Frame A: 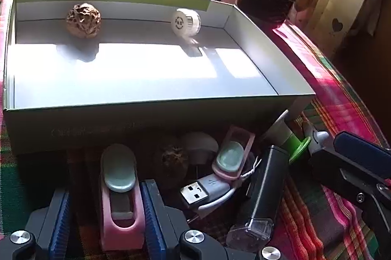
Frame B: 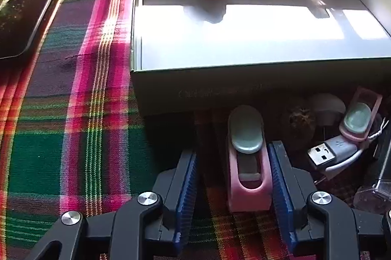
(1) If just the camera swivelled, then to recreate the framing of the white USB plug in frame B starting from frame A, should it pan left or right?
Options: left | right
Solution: left
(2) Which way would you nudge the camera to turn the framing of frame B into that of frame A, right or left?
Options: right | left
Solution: right
